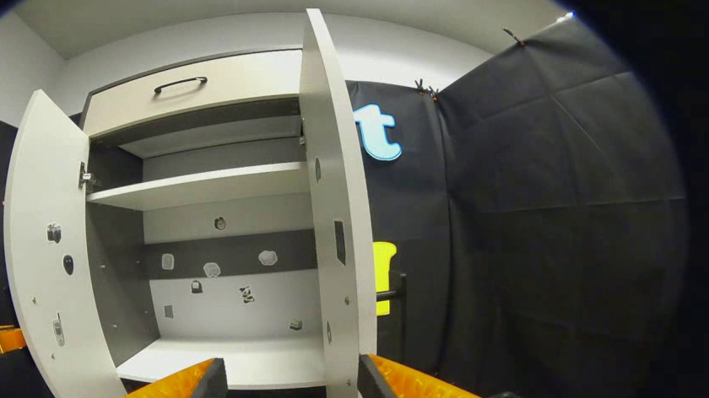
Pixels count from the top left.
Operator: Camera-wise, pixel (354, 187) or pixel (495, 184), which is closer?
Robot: Pixel (354, 187).
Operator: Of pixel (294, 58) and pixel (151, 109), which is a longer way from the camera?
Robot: Pixel (294, 58).
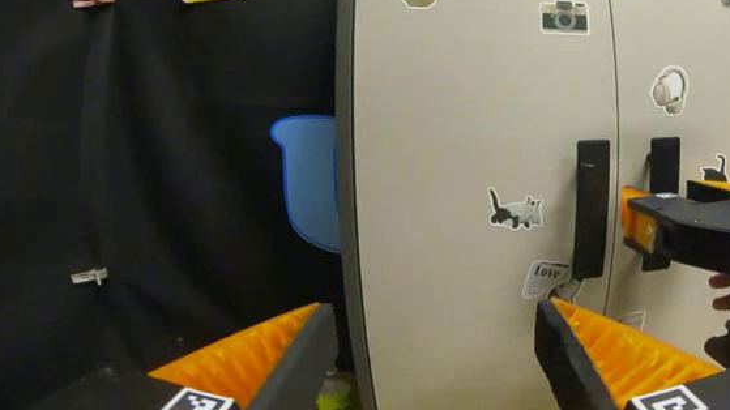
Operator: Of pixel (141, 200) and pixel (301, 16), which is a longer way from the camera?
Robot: Pixel (141, 200).
